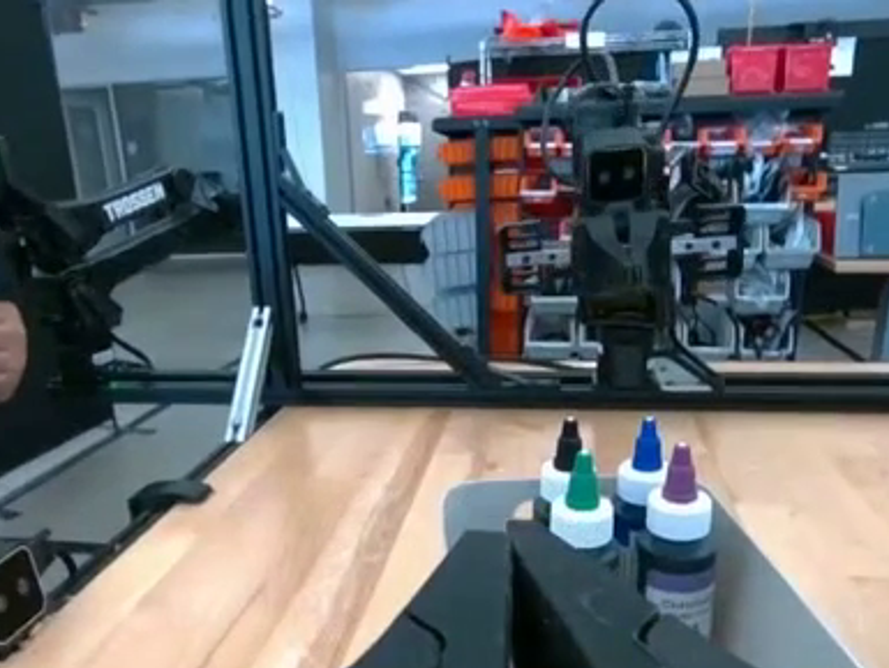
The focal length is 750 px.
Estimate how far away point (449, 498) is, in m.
0.404
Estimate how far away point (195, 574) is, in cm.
48.1
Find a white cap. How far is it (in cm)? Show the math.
Location: (677, 521)
Endpoints: (647, 516), (712, 516)
Size in the image = 712 - 647 = 65 px
Physical size ~ 2.7 cm
Depth = focal length * physical size / size in the image = 750 * 2.7 / 65 = 31.2 cm
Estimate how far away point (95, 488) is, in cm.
266.2
